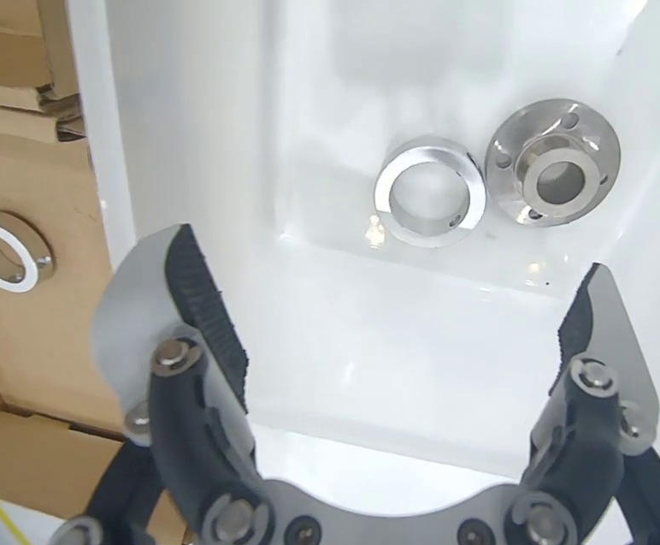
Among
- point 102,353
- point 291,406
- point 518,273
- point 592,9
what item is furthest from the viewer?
point 291,406

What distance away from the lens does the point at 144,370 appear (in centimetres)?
9.0

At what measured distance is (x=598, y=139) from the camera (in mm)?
145

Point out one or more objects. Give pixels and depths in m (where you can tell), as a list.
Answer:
- flanged metal hub (553,160): 0.143 m
- plain metal ring (431,202)
- white tray (404,7): 0.149 m

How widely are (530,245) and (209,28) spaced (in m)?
0.177

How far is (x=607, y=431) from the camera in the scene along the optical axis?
70mm

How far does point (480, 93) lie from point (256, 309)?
172 mm

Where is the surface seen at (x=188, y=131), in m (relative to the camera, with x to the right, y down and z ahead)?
(-0.068, -0.068, 0.202)

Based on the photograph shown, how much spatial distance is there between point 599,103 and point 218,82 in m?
0.165

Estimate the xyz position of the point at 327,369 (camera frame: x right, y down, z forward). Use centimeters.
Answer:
(-0.1, 6.3, 27.3)

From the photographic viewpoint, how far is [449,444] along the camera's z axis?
0.978 feet

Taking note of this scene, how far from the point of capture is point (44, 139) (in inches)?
5.52

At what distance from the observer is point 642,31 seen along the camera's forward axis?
132 mm

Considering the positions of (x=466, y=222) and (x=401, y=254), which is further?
(x=401, y=254)

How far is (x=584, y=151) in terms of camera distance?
140mm

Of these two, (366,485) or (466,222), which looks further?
(366,485)

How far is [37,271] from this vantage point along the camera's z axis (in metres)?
0.260

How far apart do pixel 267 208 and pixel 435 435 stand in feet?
0.667
